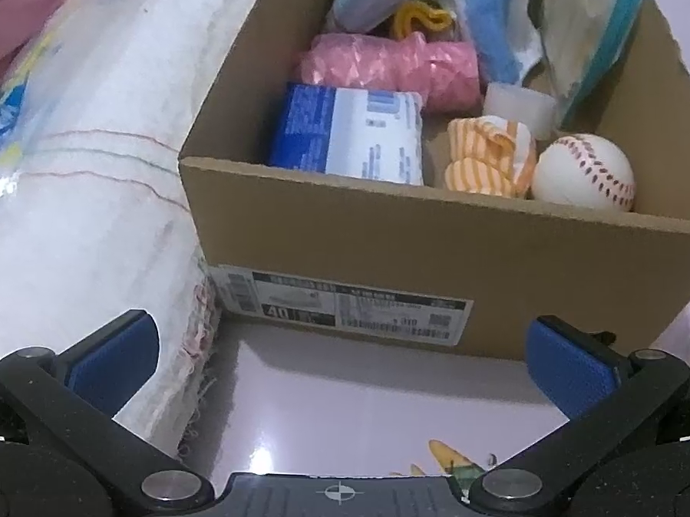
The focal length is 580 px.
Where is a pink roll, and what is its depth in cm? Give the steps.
Pixel: (389, 64)
Endpoints: (308, 50), (481, 84)
Apparent size = sqrt((481 - 308)^2 + (84 - 50)^2) = 176 px
Actual size ≈ 11.0 cm
Depth = focal length * actual size / apparent size = 580 * 11.0 / 176 = 36.2 cm
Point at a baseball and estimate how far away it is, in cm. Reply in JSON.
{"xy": [585, 172], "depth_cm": 27.1}
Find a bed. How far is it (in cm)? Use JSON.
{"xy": [50, 139], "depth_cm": 26.4}
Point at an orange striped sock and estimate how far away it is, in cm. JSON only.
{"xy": [489, 156], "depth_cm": 30.2}
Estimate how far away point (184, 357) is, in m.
0.224
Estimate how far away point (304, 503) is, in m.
0.055
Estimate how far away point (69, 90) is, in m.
0.288
